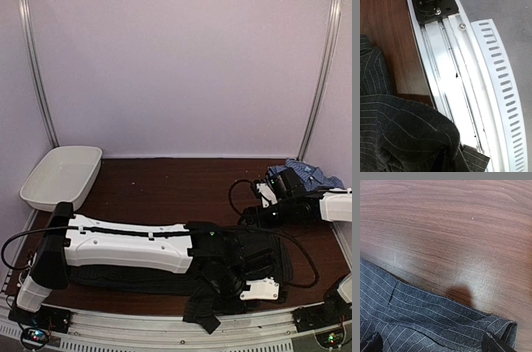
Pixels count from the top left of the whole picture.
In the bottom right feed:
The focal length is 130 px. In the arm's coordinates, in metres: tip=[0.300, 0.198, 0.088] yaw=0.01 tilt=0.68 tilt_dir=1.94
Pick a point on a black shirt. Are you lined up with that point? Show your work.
Black shirt: at (421, 314)
Going straight down, the gripper lands at: (443, 329)
Gap right in the picture: about -0.036 m
Gap up in the picture: about 0.013 m
Picture right, in the arm's axes = (cos(yaw), sin(yaw)) = (cos(0.01), sin(0.01)) = (1.000, 0.010)
Picture up, in the arm's axes = (-sin(yaw), cos(yaw)) = (-0.010, 1.000)
Move = gap right * picture right + gap up * picture up = -0.036 * (1.000, 0.010) + 0.013 * (-0.010, 1.000) = (-0.036, 0.013) m
Goal = tip + move = (0.300, 0.198) + (-0.036, 0.013) = (0.264, 0.211) m
Distance to move = sqrt((-0.036)^2 + 0.013^2) = 0.038 m
Lined up (within 0.02 m)? 0.038 >= 0.02, so no
